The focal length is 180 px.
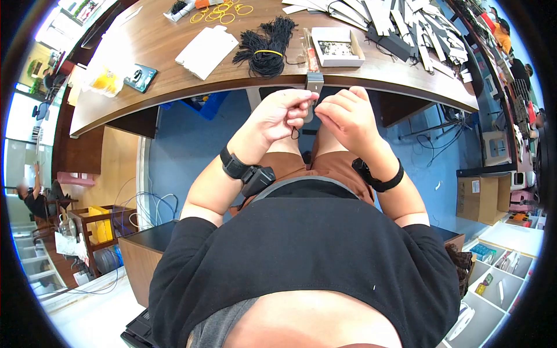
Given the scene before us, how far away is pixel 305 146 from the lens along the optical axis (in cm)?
106.2

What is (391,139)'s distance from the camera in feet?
3.656

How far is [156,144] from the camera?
1.142 metres

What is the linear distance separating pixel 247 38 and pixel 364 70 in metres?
0.283

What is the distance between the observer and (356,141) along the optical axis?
9.70 inches

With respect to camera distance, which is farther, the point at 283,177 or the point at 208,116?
the point at 208,116

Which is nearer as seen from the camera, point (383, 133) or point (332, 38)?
point (332, 38)

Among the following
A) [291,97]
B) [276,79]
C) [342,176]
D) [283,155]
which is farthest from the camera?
[283,155]

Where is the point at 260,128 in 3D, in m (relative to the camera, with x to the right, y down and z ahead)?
(-0.028, -0.064, 0.282)

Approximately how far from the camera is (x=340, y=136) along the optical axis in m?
0.266

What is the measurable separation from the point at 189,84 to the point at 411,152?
4.593 ft

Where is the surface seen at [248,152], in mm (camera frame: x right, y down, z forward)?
(-50, -27, 299)

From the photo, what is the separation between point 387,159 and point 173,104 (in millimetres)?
1241

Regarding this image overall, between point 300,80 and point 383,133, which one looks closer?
point 300,80

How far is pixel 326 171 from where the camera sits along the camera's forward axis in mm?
495

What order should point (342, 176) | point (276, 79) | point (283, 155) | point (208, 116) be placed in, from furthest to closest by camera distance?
point (208, 116) > point (283, 155) > point (342, 176) > point (276, 79)

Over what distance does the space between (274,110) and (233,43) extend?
0.768 ft

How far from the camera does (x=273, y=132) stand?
293mm

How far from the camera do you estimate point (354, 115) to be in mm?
233

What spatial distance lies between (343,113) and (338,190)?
239 millimetres

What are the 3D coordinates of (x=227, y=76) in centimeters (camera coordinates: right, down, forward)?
(-11.2, -20.1, 34.5)

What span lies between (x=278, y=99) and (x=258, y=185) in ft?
0.493

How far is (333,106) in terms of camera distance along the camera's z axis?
0.242 metres
